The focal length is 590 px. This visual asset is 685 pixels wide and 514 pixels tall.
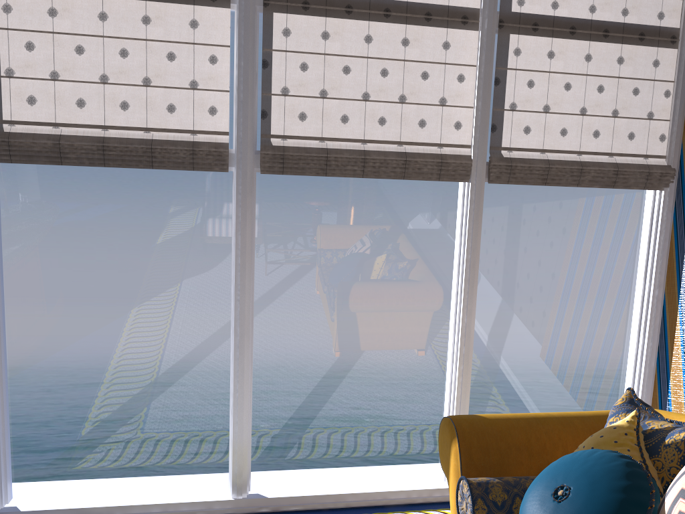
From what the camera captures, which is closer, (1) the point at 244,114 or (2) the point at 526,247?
(1) the point at 244,114

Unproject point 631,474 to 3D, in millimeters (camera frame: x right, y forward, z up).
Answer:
(819, 1762, -626)

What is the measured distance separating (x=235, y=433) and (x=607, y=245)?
87.1 ft

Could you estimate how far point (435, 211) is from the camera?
27413mm

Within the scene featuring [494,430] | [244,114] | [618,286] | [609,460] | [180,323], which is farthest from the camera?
[618,286]

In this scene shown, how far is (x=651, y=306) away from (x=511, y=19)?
2227 mm

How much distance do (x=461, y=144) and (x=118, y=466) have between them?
23470 mm

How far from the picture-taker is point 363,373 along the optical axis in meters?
25.9

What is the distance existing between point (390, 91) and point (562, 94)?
117 centimetres

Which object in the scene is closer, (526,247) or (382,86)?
(382,86)

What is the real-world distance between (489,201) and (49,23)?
83.8 ft

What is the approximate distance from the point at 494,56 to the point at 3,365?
28933mm

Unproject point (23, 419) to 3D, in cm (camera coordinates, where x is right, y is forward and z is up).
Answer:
(-1216, 2176, -574)

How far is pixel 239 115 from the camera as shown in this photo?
357 centimetres

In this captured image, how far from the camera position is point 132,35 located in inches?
135

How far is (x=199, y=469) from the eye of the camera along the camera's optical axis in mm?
24257

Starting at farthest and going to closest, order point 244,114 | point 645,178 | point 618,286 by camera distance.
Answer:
point 618,286 → point 645,178 → point 244,114

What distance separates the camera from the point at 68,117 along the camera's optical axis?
3.42 meters

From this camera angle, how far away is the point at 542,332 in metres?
26.9

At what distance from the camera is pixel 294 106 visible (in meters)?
3.64

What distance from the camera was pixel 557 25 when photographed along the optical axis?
152 inches

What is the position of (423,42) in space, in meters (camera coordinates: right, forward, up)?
(0.42, 3.72, 1.38)

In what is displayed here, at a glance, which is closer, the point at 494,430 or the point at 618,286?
the point at 494,430
